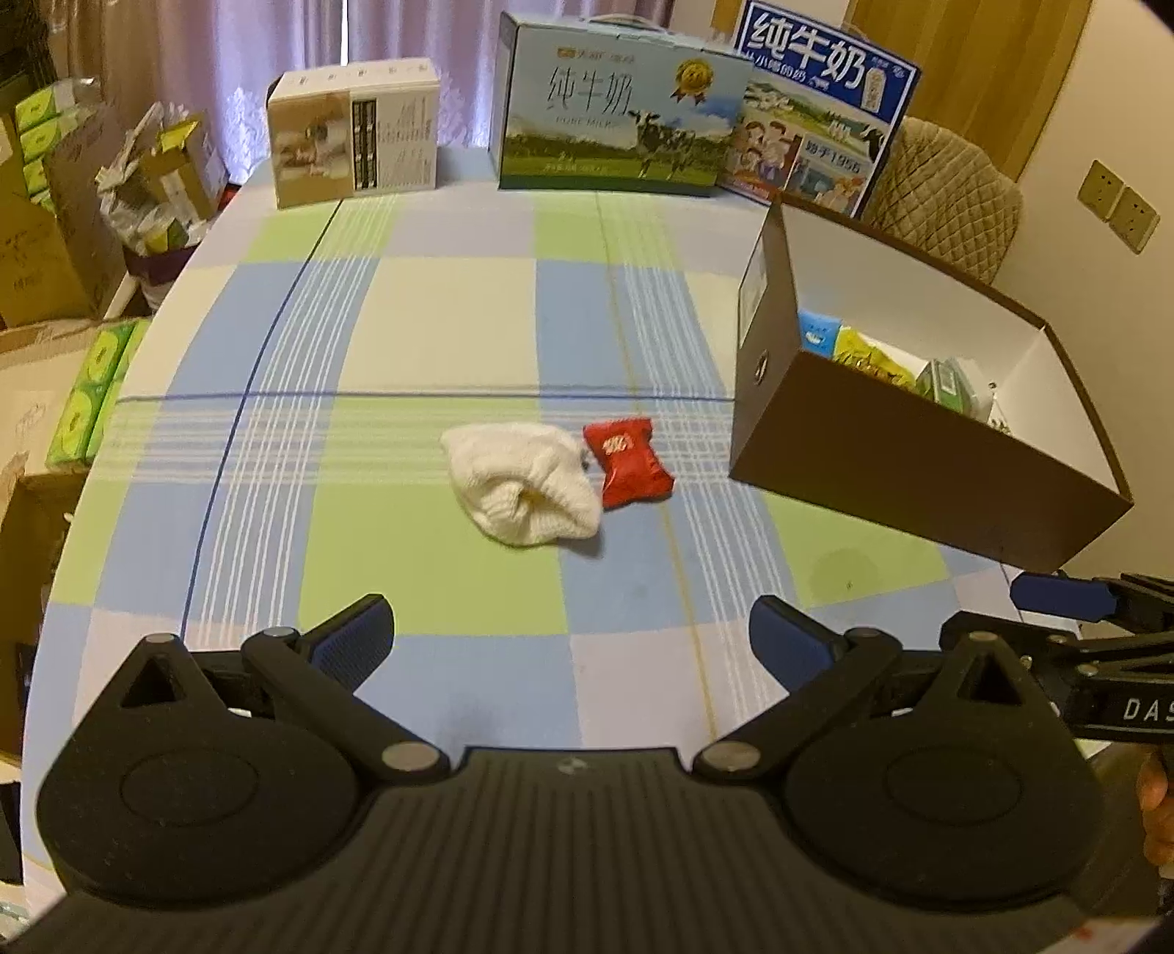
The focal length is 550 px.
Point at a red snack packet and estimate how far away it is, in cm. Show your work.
Location: (628, 461)
Endpoints: (617, 419), (641, 502)
Size in the image = √((641 - 617)² + (502 - 419)²) = 86 px
Real size ≈ 5.7 cm
Depth = focal length · real size / size in the image = 550 · 5.7 / 86 = 36.5 cm
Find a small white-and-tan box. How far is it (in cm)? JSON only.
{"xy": [353, 136], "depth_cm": 45.5}
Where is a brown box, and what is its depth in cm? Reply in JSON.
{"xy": [903, 456], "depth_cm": 30.0}
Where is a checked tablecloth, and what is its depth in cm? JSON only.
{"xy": [441, 323], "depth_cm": 41.3}
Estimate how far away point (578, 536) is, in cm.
29.7
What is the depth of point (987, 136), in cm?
61.2
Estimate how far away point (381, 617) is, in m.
0.129
